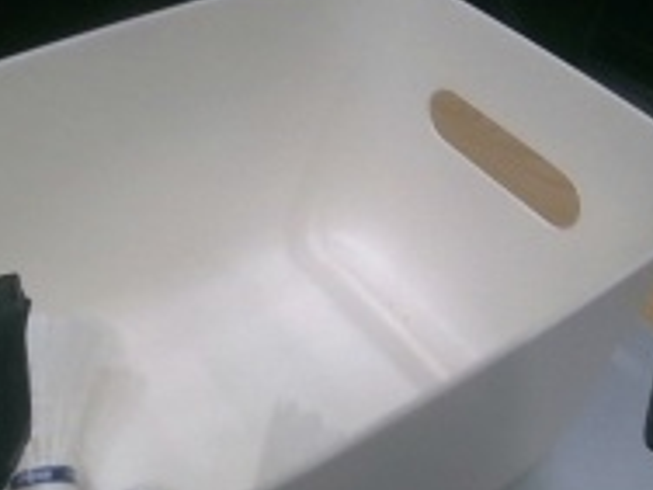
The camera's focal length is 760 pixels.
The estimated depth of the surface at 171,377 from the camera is 0.338 m.
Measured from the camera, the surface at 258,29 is 0.309 m away.
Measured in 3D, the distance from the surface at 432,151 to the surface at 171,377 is 0.154 m.
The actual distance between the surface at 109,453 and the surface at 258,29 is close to 0.187 m.
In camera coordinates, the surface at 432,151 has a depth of 0.338 m.
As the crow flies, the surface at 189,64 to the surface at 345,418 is 0.163 m.
